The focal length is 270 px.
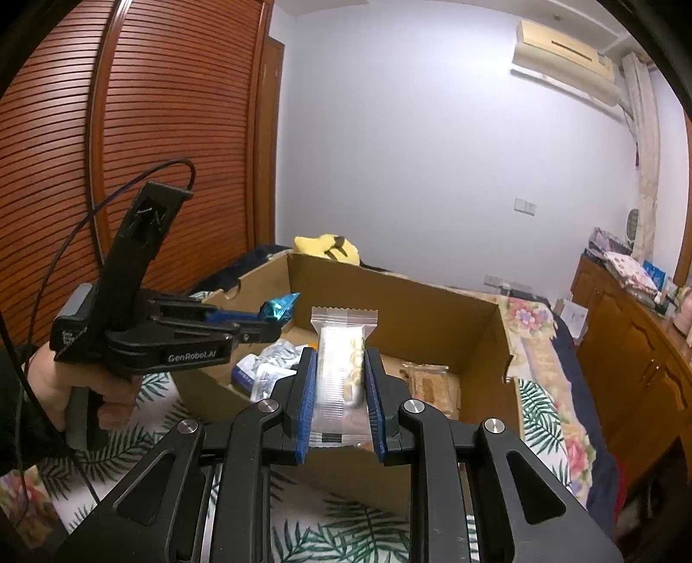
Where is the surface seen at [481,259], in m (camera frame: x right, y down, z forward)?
(1.062, -0.208, 1.769)

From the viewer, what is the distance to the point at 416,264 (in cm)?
199.0

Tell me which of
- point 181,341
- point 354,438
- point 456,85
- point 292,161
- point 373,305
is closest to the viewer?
point 354,438

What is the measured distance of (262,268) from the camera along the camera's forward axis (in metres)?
0.338

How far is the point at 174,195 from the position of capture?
11.4 centimetres

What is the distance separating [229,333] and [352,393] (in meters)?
0.096

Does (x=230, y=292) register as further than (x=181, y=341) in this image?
Yes

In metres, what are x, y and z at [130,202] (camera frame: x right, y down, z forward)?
(-0.616, -0.253, 0.580)

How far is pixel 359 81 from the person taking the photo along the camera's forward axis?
152.9cm

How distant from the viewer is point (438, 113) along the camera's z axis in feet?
4.760

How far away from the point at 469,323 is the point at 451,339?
35mm

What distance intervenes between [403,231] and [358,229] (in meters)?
0.355

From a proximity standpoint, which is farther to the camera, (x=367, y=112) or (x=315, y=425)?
(x=367, y=112)

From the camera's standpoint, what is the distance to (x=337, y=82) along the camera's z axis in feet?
5.200

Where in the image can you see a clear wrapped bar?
[341,359]

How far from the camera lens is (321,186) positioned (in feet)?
6.572

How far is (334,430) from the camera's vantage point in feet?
0.316

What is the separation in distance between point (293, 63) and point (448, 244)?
1942 millimetres
